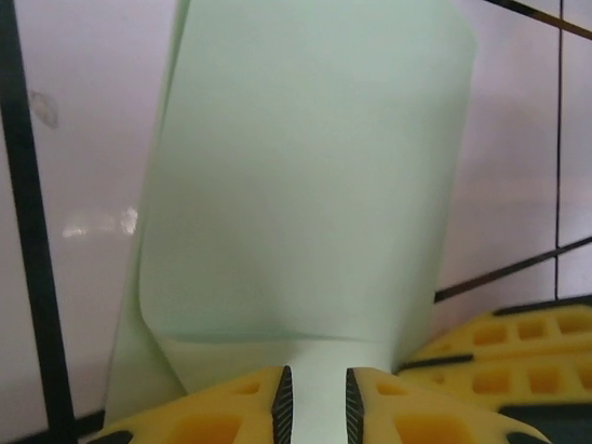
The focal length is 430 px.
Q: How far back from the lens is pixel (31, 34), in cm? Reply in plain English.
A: The depth of pixel (31, 34) is 7.0 centimeters.
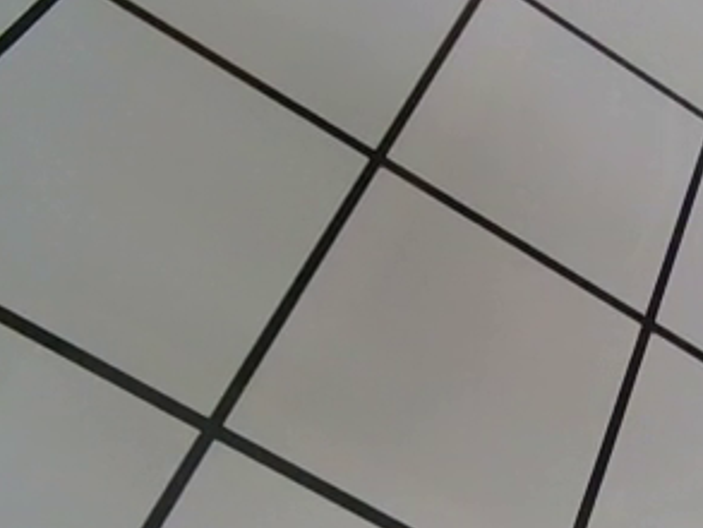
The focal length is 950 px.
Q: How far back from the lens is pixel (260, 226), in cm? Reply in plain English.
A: The depth of pixel (260, 226) is 27.1 centimeters.
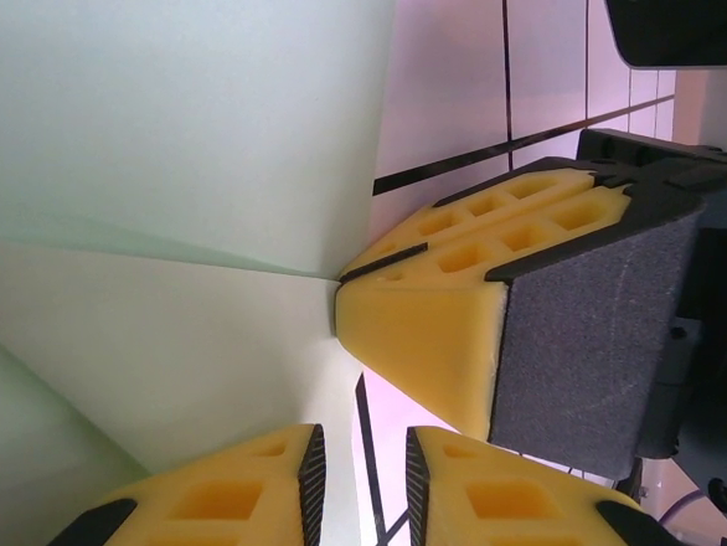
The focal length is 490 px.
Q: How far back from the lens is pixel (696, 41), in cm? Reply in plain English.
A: The depth of pixel (696, 41) is 10.4 centimeters.
